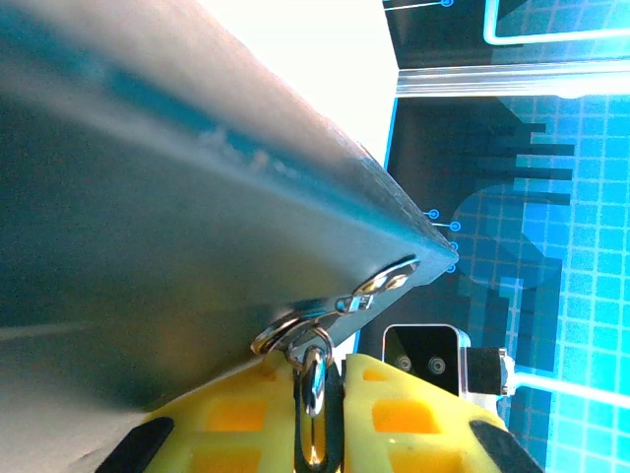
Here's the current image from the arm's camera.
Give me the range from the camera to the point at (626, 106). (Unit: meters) about 0.61 meters
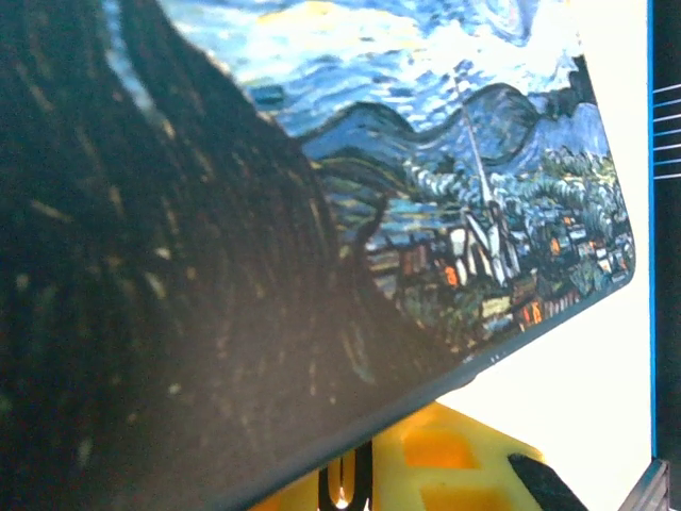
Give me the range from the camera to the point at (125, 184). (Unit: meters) about 0.05 meters
